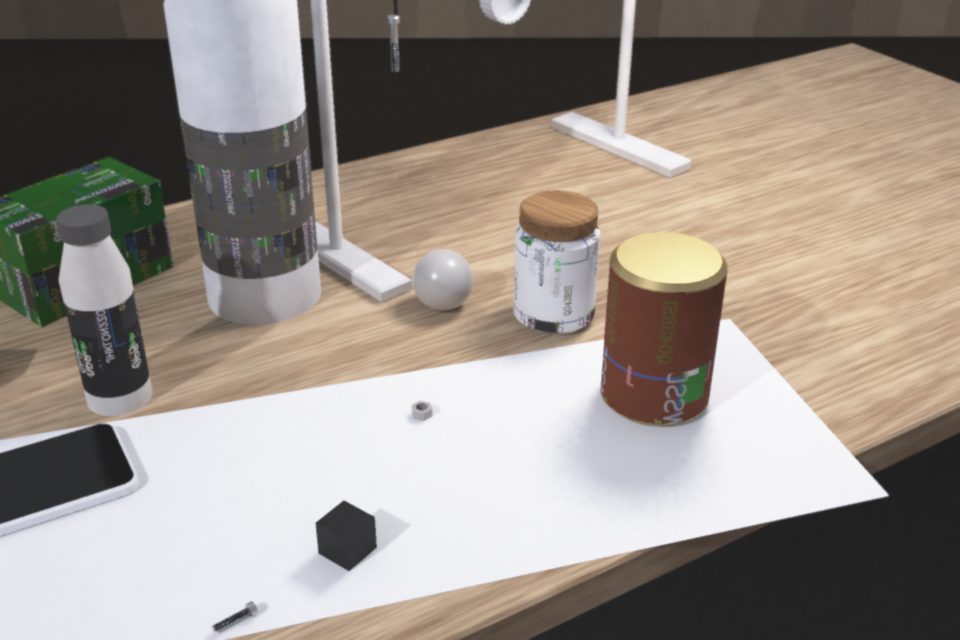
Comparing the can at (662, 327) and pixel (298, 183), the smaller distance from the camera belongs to the can at (662, 327).
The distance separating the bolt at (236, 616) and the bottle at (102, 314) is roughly 22.5 centimeters.
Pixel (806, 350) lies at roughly 82.0 centimeters from the camera.
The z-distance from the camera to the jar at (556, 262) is 79.6 centimeters.
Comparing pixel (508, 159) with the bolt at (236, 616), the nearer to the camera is the bolt at (236, 616).
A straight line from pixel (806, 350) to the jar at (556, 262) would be 19.6 centimeters long.
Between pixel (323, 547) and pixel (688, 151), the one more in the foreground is pixel (323, 547).
